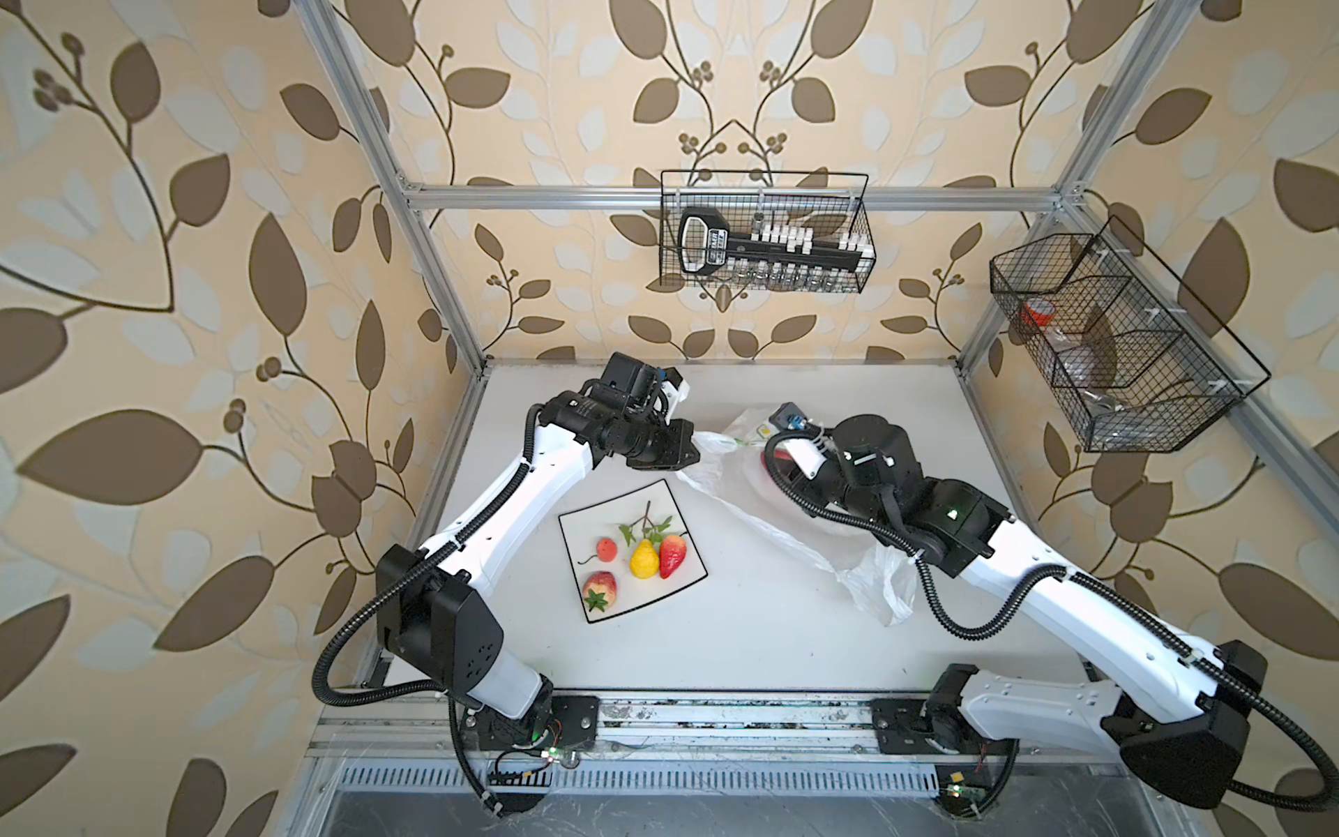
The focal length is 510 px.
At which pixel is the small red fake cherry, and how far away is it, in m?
(607, 549), 0.900 m
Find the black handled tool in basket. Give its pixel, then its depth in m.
(706, 242), 0.857 m
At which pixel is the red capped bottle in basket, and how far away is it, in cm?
(1037, 311), 89.2 cm
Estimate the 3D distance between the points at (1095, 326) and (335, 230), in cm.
120.6
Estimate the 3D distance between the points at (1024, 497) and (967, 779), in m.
0.56
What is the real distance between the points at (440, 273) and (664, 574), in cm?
76.2
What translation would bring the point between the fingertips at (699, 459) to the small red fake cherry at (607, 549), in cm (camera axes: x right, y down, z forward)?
-15.8, 16.7, 11.3
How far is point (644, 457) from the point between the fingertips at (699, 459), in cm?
13.1
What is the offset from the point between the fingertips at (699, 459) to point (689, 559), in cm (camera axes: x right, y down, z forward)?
-1.5, 18.7, 11.8
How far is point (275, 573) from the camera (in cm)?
68.0
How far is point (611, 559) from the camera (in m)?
0.91
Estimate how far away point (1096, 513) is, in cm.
87.6
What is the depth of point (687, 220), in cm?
82.3
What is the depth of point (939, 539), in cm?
47.7
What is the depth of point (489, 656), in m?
0.48
